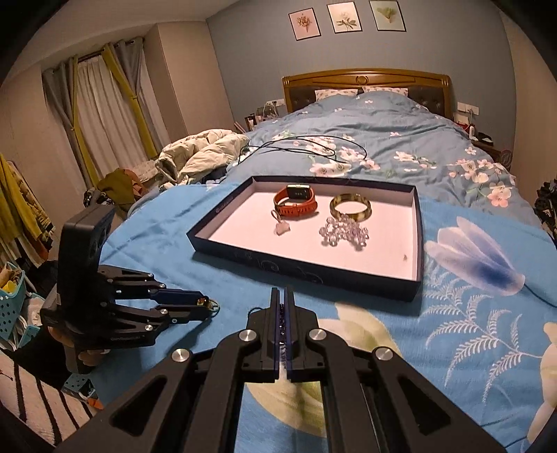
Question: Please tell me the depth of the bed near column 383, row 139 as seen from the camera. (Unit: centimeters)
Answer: The depth is 87.5 cm.

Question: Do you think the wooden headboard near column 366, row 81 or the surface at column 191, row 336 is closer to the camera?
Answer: The nearer one is the surface at column 191, row 336.

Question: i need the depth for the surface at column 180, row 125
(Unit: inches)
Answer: Close to 84.4 in.

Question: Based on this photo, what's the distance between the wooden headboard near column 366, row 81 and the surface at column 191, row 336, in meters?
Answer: It's about 2.349 m.

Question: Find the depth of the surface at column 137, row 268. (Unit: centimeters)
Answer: About 30.7 cm.

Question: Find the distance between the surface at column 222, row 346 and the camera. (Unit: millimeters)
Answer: 72 mm.

